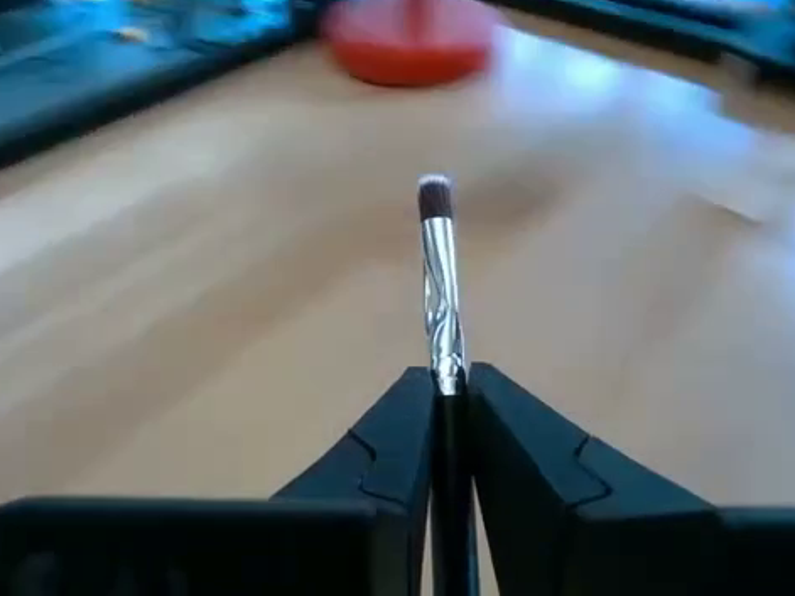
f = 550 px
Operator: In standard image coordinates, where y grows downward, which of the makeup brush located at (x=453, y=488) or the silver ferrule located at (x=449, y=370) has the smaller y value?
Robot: The silver ferrule.
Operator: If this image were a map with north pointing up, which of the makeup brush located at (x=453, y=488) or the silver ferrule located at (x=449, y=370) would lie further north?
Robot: The silver ferrule.
